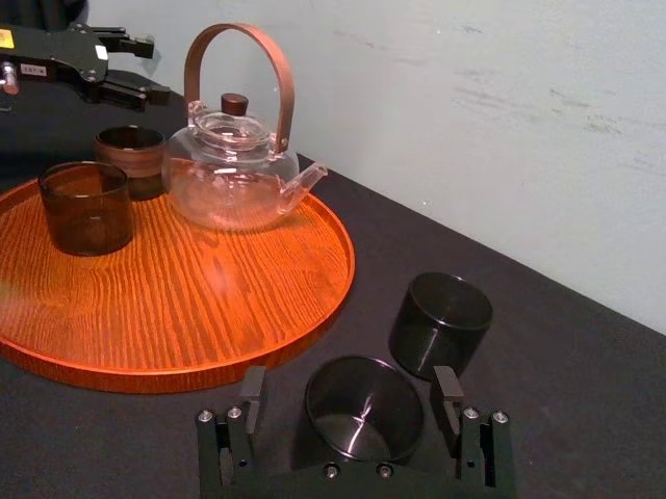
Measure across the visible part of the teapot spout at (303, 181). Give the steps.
Real size ≈ 6.2 cm
Opposite edges: (279, 207), (321, 163)
Size in pixels = √((321 - 279)² + (207 - 163)²) = 61 px
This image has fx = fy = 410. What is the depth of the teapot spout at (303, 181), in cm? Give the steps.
Depth = focal length · real size / size in pixels = 410 · 6.2 / 61 = 41.7 cm
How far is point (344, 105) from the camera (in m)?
0.58
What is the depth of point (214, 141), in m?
0.39
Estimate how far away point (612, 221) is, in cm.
43.2
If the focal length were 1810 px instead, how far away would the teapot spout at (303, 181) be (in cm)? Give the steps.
Depth = focal length · real size / size in pixels = 1810 · 6.2 / 61 = 184.0 cm
